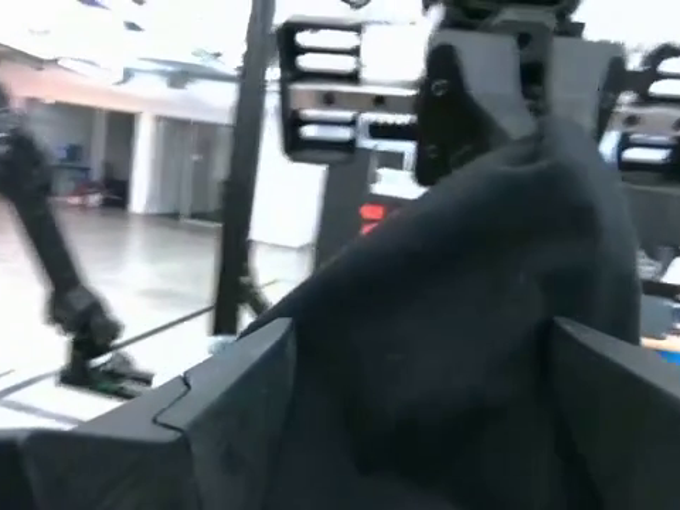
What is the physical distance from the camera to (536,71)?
0.16m

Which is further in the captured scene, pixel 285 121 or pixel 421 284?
pixel 285 121

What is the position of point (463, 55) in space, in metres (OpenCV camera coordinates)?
(0.043, -0.069, 0.155)

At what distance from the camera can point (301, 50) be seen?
18.2 cm

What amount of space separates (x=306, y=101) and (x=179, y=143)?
17.207 feet

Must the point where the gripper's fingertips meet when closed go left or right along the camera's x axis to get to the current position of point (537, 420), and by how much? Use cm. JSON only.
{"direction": "right", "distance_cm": 2.4}

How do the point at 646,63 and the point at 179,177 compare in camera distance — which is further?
the point at 179,177

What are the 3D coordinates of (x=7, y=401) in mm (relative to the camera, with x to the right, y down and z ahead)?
(-1597, 708, 2301)

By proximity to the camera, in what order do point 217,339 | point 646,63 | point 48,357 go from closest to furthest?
1. point 646,63
2. point 217,339
3. point 48,357

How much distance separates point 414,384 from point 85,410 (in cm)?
262.2

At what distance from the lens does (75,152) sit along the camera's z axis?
4.99 m

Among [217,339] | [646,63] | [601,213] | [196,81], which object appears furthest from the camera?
[196,81]

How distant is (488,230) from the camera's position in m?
0.10

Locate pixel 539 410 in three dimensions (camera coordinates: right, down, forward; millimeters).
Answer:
(43, 34, 96)

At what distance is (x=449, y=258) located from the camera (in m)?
0.10

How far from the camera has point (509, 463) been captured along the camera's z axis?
96mm

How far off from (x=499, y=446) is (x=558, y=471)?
13 mm

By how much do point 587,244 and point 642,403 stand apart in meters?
0.04

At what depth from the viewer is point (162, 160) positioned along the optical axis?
5065mm

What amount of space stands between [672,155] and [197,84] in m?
5.19

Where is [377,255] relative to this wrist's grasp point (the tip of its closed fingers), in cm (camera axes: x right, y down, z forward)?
(-1.0, -1.9, -0.6)

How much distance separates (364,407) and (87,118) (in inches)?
223.22

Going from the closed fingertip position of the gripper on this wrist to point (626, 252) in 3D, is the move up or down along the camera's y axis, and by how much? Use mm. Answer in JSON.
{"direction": "up", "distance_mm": 20}

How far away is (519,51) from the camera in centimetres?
16.3

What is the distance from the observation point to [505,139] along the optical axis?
0.445 ft

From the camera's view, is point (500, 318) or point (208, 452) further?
point (500, 318)

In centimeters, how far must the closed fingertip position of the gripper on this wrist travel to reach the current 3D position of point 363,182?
300.4
